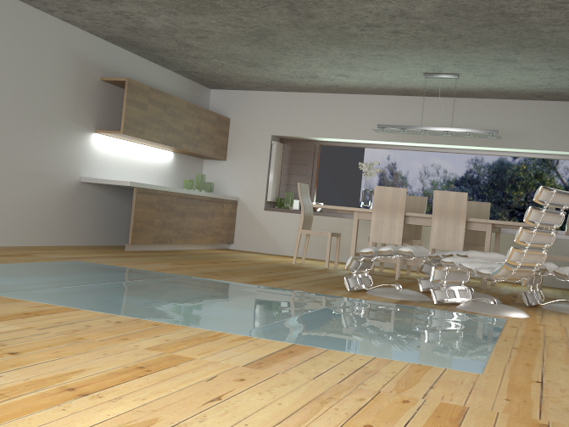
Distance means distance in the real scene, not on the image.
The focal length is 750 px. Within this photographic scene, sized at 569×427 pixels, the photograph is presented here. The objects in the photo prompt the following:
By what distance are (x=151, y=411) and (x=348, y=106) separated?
9276 millimetres

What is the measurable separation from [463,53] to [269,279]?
3256 millimetres

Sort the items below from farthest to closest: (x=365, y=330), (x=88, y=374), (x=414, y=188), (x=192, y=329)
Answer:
(x=414, y=188)
(x=365, y=330)
(x=192, y=329)
(x=88, y=374)

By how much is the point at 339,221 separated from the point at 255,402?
876 cm

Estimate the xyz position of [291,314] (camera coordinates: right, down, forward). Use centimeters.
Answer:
(4, 60, 446)

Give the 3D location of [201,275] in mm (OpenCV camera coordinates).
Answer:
(-716, 533, 6451)

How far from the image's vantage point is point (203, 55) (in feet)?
30.2

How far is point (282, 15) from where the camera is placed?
23.1 ft

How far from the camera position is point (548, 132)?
10.1m

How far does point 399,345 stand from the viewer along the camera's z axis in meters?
3.72

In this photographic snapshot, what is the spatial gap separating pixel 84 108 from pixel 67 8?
1.39 meters

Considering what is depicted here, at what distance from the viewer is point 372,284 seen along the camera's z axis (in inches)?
289

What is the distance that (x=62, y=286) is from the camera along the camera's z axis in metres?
4.66

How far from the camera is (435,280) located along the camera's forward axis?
19.5ft

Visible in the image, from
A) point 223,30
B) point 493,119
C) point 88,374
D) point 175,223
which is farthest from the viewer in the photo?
point 493,119

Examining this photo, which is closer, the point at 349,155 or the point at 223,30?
the point at 223,30

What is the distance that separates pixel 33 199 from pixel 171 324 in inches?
188

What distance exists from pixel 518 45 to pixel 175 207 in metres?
4.53

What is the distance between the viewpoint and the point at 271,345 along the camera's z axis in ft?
10.9

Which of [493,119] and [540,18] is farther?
[493,119]

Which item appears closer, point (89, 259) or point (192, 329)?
point (192, 329)

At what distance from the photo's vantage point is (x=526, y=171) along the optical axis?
418 inches

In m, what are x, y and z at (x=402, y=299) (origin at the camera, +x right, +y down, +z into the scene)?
(0.94, 0.69, 6.10)
